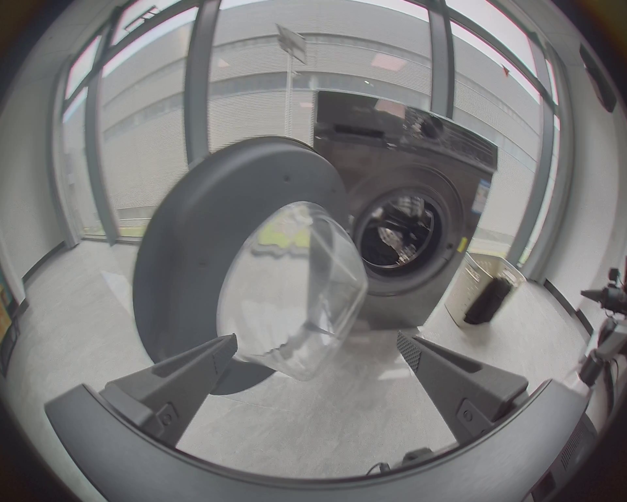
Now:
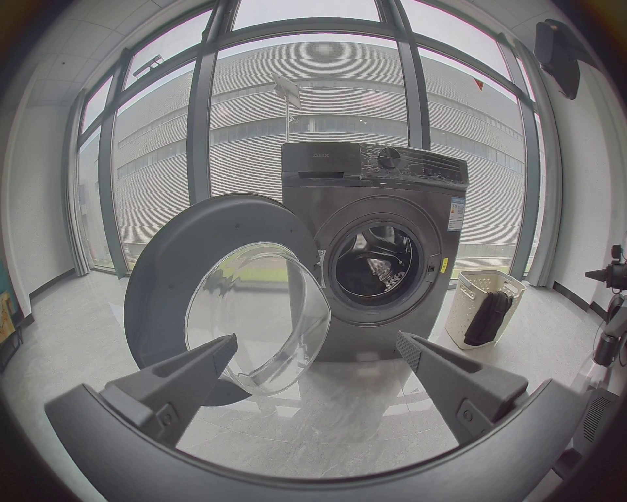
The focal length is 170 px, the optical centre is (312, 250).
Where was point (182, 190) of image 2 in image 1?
[174, 148]
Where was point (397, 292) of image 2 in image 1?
[413, 266]
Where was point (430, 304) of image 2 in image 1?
[442, 281]
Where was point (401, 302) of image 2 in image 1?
[416, 275]
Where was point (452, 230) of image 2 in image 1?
[475, 212]
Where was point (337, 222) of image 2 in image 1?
[370, 186]
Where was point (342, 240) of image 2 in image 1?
[373, 206]
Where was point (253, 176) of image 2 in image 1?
[259, 131]
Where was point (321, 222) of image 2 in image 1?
[353, 184]
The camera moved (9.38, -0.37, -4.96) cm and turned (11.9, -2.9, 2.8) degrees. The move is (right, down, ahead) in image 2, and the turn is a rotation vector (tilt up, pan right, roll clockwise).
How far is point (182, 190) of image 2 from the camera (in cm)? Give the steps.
Match in image 1: (174, 148)
Lens distortion: too large to triangulate
Estimated depth ~ 102.6 cm
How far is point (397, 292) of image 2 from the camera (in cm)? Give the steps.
Match in image 1: (413, 266)
Lens distortion: too large to triangulate
Estimated depth ~ 58.0 cm
